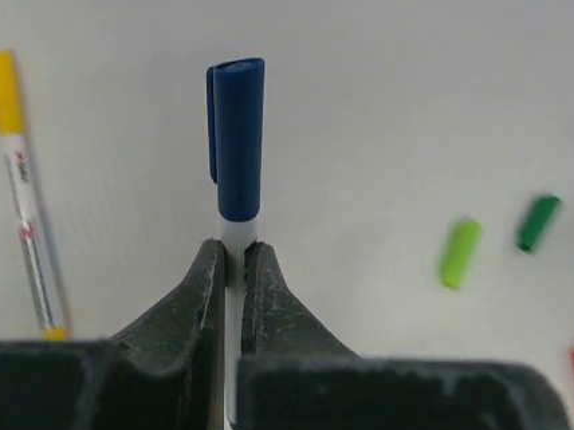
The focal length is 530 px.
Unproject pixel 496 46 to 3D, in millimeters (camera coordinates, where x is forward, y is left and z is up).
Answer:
(355, -142, 114)

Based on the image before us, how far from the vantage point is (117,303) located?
9.86 inches

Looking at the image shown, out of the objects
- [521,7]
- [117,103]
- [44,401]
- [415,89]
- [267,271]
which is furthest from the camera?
[521,7]

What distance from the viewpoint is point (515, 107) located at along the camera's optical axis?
35.0 cm

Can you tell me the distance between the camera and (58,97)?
0.26 metres

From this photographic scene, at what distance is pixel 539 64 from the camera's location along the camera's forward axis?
364 mm

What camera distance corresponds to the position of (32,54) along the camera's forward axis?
0.843 feet

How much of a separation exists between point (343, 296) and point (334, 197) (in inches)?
2.16

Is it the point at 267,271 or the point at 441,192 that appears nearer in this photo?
the point at 267,271

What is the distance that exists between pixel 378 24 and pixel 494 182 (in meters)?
0.12

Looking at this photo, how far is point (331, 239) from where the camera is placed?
292 millimetres

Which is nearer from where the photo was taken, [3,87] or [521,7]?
[3,87]

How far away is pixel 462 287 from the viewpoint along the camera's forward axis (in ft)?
1.03

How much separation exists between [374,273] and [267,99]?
115 mm

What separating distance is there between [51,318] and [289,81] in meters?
0.18

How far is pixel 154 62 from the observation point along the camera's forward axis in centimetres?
27.7

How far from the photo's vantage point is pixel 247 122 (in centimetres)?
12.0

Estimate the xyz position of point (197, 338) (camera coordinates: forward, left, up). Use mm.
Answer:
(83, 14, -19)

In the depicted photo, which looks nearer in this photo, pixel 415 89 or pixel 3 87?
pixel 3 87

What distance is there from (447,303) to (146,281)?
0.557ft

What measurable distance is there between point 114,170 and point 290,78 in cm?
11.3

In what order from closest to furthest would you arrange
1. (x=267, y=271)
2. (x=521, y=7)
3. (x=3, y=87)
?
1. (x=267, y=271)
2. (x=3, y=87)
3. (x=521, y=7)

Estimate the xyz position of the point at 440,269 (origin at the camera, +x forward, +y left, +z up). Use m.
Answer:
(0.310, -0.089, -0.032)
